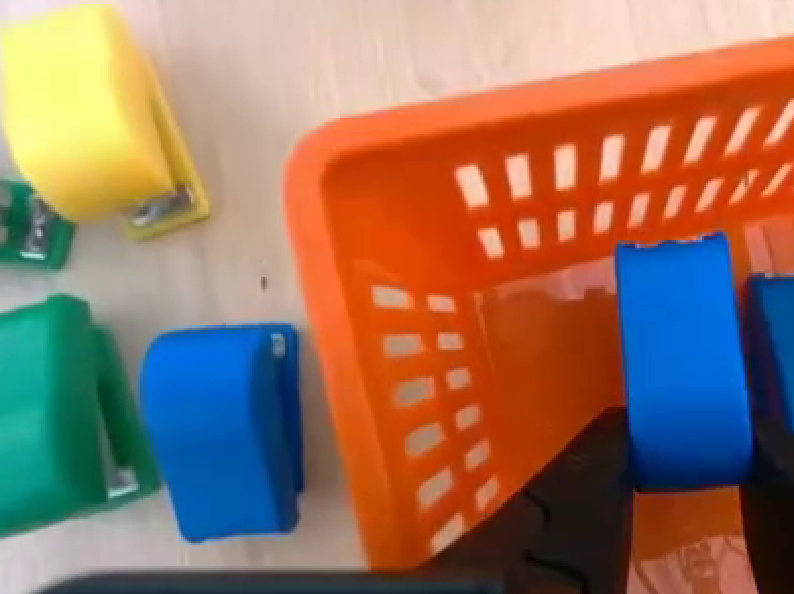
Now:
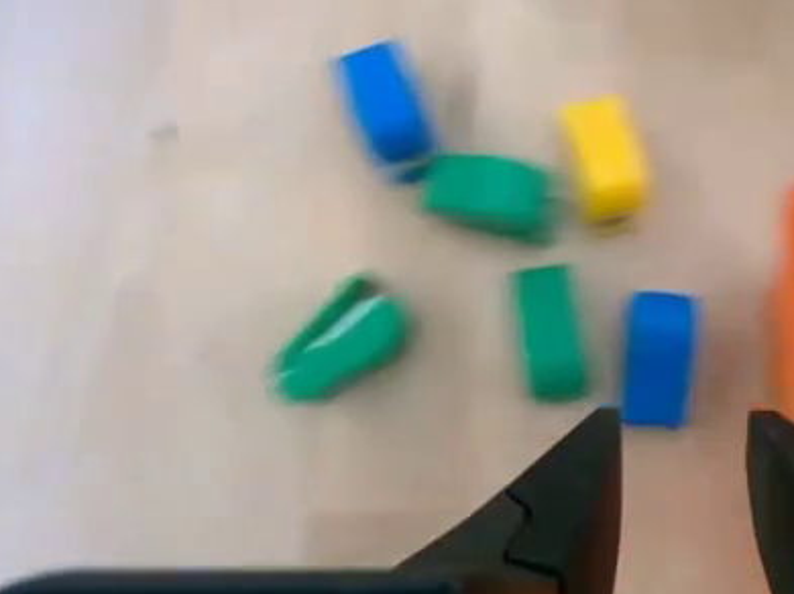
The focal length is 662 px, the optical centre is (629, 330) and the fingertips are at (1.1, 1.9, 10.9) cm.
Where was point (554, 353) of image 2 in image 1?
[15, 458]
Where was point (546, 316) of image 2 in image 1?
[2, 396]
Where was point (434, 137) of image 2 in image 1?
out of view
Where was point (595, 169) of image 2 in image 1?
[14, 140]
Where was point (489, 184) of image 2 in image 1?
out of view
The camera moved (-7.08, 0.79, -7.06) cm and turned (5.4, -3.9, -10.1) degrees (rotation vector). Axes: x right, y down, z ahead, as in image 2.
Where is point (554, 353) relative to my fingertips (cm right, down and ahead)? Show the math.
Match in image 1: (15, 458)
Lens distortion: small
Corrected for the turn = (15, 458) rotated by (-5.4, 3.9, 10.1) degrees = (69, 412)
Shift in x = 69 - 554 = -485 px
Pixels from centre = 69 - 629 = -560 px
Depth = (focal length * move right - pixels from centre * move ahead) / shift = (662 * (-7.08) - (-560) * (-7.06)) / (-485) = (-4686.96 - 3953.6) / (-485) = -8640.56 / (-485) = 17.8 cm
Right of the camera = (x - centre x) * depth / focal length = (554 - 629) * 17.8 / 662 = -2.0 cm
Down from the camera = (y - centre y) * depth / focal length = (353 - 330) * 17.8 / 662 = 0.6 cm
From the fingertips = (right, down, depth) - fingertips = (-2.0, 0.6, 17.8) - (1.1, 1.9, 10.9) = (-3.1, -1.3, 6.9) cm
Would closing now pinch that exact spot? no
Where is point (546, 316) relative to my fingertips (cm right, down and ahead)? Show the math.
Match in image 1: (2, 396)
Lens distortion: small
Corrected for the turn = (2, 396) rotated by (-5.4, 3.9, 10.1) degrees = (72, 352)
Shift in x = 72 - 546 = -474 px
Pixels from centre = 72 - 629 = -557 px
Depth = (focal length * move right - pixels from centre * move ahead) / shift = (662 * (-7.08) - (-557) * (-7.06)) / (-474) = (-4686.96 - 3932.42) / (-474) = -8619.38 / (-474) = 18.2 cm
Right of the camera = (x - centre x) * depth / focal length = (546 - 629) * 18.2 / 662 = -2.3 cm
Down from the camera = (y - centre y) * depth / focal length = (316 - 330) * 18.2 / 662 = -0.4 cm
From the fingertips = (right, down, depth) - fingertips = (-2.3, -0.4, 18.2) - (1.1, 1.9, 10.9) = (-3.4, -2.3, 7.3) cm
Would closing now pinch that exact spot? no
